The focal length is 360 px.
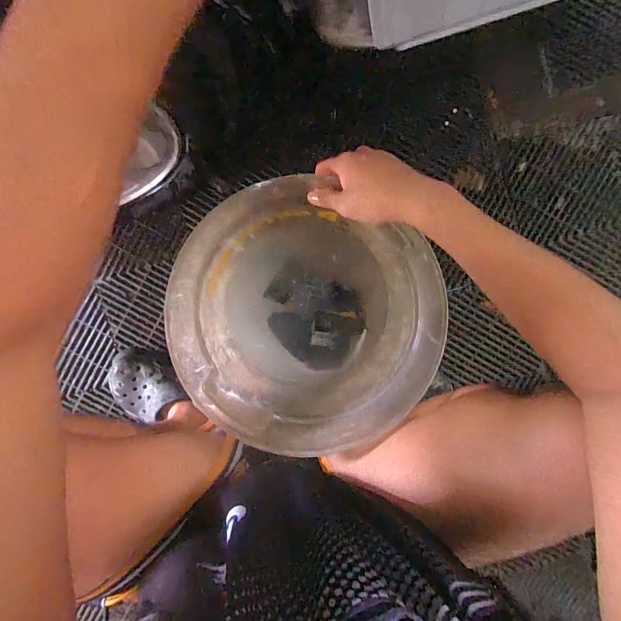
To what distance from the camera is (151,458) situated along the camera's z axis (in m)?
0.397

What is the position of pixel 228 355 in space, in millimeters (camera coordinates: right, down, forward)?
(-124, 68, 540)

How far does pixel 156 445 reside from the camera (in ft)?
1.342

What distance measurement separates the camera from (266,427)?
45.1 centimetres

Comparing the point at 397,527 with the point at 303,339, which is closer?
the point at 397,527

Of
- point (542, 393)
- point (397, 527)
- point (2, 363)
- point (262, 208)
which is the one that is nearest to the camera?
point (2, 363)

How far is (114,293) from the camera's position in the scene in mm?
687

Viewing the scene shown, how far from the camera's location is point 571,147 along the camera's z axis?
65.9 cm

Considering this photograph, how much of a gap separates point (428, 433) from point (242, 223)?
335mm

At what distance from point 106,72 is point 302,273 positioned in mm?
433

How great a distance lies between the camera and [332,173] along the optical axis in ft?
1.276

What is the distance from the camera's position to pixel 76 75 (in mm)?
151

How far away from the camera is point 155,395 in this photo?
633mm

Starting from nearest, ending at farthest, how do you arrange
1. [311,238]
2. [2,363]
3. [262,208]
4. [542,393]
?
[2,363]
[542,393]
[262,208]
[311,238]

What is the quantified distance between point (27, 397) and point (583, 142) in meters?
0.879

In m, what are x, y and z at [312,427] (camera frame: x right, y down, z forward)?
(0.003, 0.150, 0.456)

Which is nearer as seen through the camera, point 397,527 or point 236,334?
point 397,527

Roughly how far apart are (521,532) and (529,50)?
0.828m

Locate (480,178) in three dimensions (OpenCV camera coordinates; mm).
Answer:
(320, -248, 669)

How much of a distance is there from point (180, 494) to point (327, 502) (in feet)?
0.548

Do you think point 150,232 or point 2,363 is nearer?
point 2,363

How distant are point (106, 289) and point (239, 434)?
449 millimetres

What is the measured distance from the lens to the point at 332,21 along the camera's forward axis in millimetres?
389
